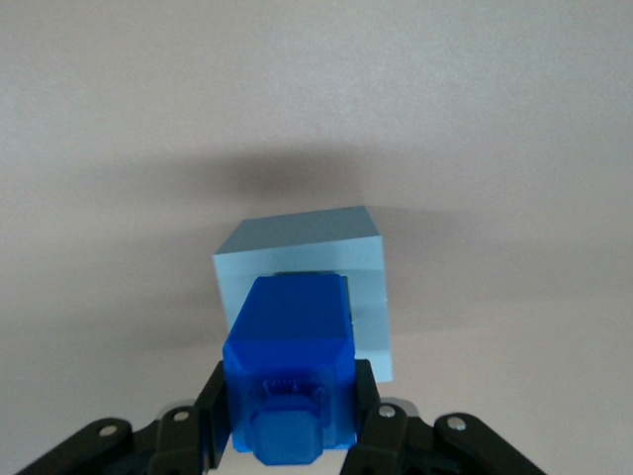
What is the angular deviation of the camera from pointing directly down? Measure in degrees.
approximately 16°
